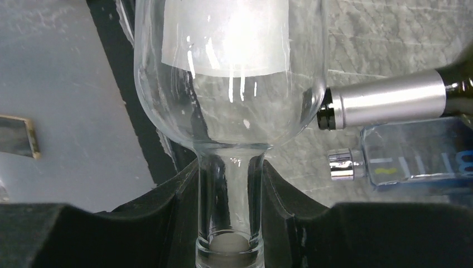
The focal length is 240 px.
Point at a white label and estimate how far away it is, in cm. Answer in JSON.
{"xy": [225, 36], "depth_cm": 8.6}
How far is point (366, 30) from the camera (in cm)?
26.9
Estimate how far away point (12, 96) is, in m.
0.435
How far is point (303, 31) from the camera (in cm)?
9.3
